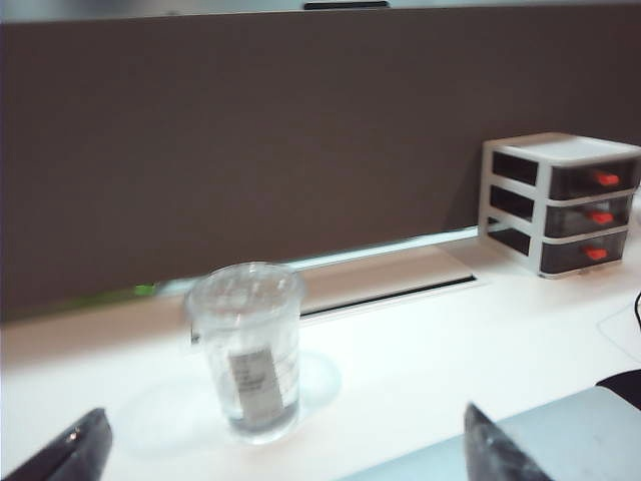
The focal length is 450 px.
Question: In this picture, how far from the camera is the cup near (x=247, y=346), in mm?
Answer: 331 mm

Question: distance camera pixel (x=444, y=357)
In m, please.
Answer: 0.455 m

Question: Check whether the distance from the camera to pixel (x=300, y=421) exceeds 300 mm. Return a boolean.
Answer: true

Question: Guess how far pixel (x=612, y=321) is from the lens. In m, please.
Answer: 0.495 m

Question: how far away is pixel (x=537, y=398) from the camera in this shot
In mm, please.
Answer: 392 mm

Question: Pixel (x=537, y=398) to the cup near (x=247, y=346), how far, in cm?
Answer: 25.2 cm

